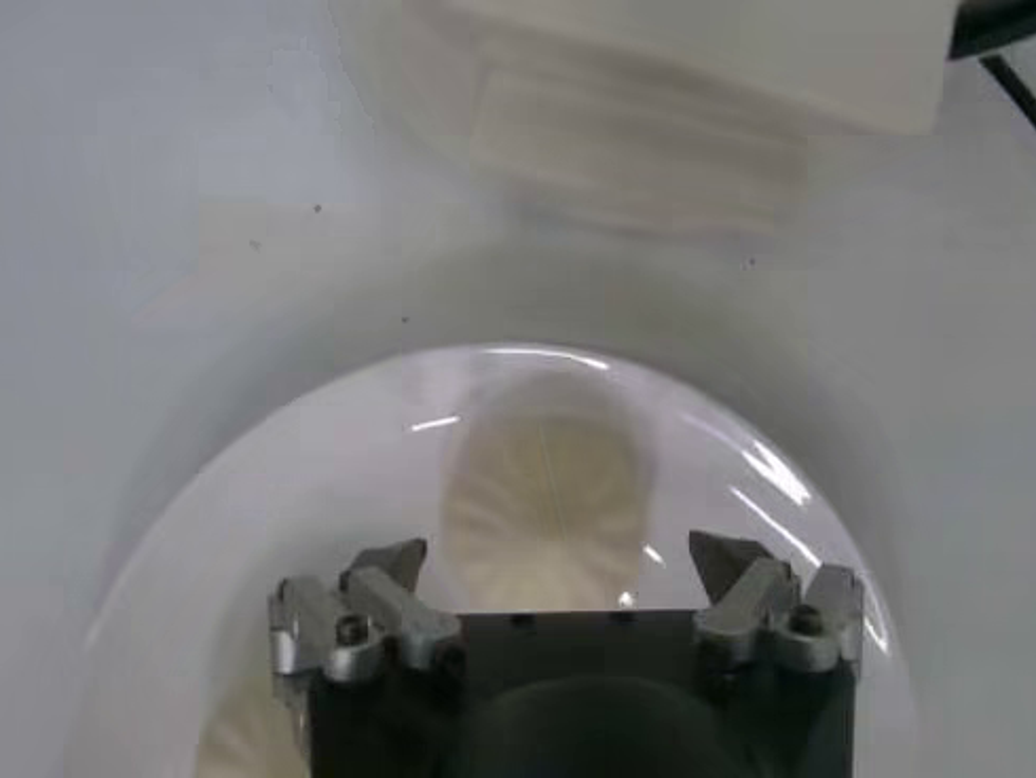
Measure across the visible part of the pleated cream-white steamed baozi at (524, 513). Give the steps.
Physical size ≈ 8.3 cm
Opposite edges: (442, 513), (645, 513)
Size in the image = 645 - 442 = 203 px
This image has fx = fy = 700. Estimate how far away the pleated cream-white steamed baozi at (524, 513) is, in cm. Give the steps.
Distance = focal length × physical size / size in the image = 700 × 8.3 / 203 = 28.6 cm
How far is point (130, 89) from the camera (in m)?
0.29
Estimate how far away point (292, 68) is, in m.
0.30
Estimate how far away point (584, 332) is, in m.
0.30
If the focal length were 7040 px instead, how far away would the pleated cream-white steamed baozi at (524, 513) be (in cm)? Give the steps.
Distance = focal length × physical size / size in the image = 7040 × 8.3 / 203 = 287.8 cm
